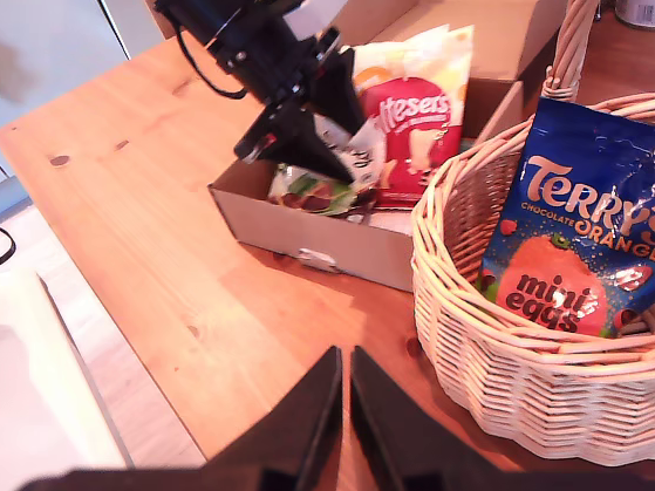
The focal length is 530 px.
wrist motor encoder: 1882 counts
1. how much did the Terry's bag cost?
Can't tell from the photo
2. Tell me how far it is between the blue bag near (593, 230) and the woven basket near (540, 376). Round it.
~9 cm
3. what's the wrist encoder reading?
1882 counts
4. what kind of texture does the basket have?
Woven wicker
5. Given 30 cm, is the spot at (257, 75) nearer the camera than that? (yes/no)
no
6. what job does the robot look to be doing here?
Moving snack bags between box and basket
